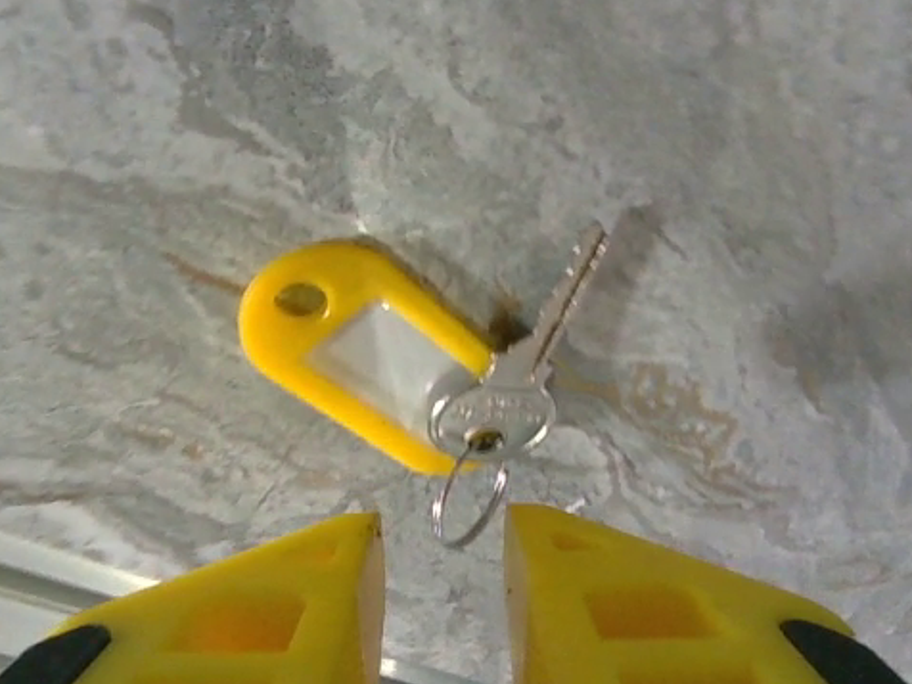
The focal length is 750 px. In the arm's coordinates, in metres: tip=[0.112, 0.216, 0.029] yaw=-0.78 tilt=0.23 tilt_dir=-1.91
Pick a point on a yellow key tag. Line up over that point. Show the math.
Yellow key tag: at (349, 347)
Spot straight below the gripper: (431, 431)
Error right in the image: about -0.011 m
Error up in the image: about 0.018 m
Image right, in the arm's axes = (cos(yaw), sin(yaw)) = (cos(-0.78), sin(-0.78)) = (0.711, -0.703)
Image up, in the arm's axes = (-sin(yaw), cos(yaw)) = (0.703, 0.711)
Move = error right * image right + error up * image up = -0.011 * (0.711, -0.703) + 0.018 * (0.703, 0.711) = (0.005, 0.021) m
New position = tip + move = (0.112, 0.216) + (0.005, 0.021) = (0.117, 0.237) m
Length of the move = sqrt(0.005^2 + 0.021^2) = 0.022 m
Already lined up (within 0.02 m)? 0.022 >= 0.02, so no
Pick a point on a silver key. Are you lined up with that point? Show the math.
Silver key: at (541, 340)
Spot straight below the gripper: (431, 431)
Error right in the image: about 0.015 m
Error up in the image: about 0.015 m
Image right, in the arm's axes = (cos(yaw), sin(yaw)) = (cos(-0.78), sin(-0.78)) = (0.711, -0.703)
Image up, in the arm's axes = (-sin(yaw), cos(yaw)) = (0.703, 0.711)
Move = error right * image right + error up * image up = 0.015 * (0.711, -0.703) + 0.015 * (0.703, 0.711) = (0.021, 0.000) m
New position = tip + move = (0.112, 0.216) + (0.021, 0.000) = (0.133, 0.216) m
Length of the move = sqrt(0.021^2 + 0.000^2) = 0.021 m
Lined up (within 0.02 m)? 0.021 >= 0.02, so no
